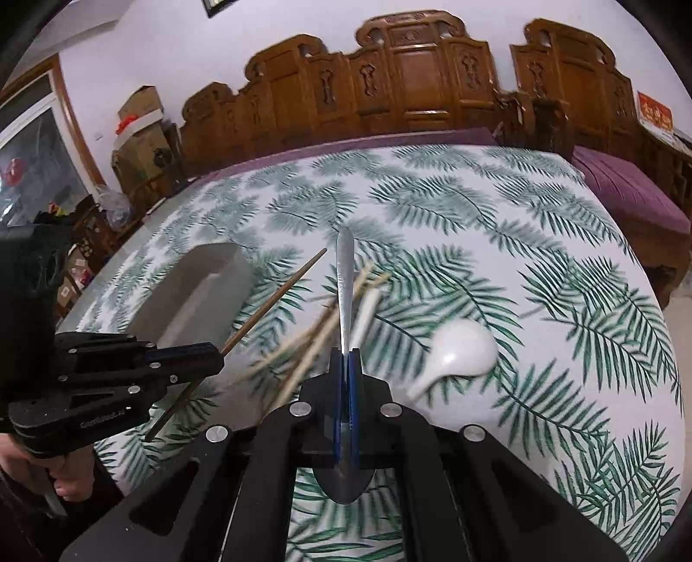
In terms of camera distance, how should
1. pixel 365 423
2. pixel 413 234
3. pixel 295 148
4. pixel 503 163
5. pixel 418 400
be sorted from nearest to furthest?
pixel 365 423, pixel 418 400, pixel 413 234, pixel 503 163, pixel 295 148

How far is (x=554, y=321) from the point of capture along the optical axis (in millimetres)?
183

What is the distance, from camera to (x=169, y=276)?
0.31m

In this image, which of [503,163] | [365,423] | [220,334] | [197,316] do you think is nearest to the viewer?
[365,423]

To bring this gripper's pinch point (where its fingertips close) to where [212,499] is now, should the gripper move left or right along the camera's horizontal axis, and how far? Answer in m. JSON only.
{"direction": "left", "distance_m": 0.033}

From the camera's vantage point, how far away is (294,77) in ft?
3.48

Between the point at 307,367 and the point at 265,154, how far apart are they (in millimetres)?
1544

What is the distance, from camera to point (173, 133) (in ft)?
5.10

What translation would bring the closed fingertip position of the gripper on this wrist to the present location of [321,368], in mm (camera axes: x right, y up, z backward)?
(-20, -27, -85)

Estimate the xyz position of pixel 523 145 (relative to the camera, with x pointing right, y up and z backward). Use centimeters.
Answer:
(46.5, 38.0, -49.7)

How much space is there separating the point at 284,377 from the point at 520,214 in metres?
0.35

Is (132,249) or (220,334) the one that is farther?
(132,249)

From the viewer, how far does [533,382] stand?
0.515 feet

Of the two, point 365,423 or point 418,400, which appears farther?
point 418,400

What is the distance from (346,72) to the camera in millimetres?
976

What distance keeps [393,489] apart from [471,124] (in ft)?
4.17

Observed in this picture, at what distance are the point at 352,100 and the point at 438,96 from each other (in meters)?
0.42

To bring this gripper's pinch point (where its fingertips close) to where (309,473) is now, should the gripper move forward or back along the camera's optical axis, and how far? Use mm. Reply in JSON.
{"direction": "forward", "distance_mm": 27}

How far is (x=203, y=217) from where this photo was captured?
0.58m

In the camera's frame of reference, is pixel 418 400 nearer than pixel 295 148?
Yes

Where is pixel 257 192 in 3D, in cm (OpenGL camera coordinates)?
(-20.8, 23.7, -57.9)

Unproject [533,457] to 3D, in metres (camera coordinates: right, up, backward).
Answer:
(0.129, -0.112, -0.120)

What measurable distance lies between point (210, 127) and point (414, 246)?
184.3cm

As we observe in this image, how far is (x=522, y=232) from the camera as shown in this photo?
0.884 ft

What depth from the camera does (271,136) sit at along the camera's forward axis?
1316 millimetres

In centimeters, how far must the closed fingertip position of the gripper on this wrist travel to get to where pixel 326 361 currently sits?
9.3

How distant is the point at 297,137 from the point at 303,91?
276 mm
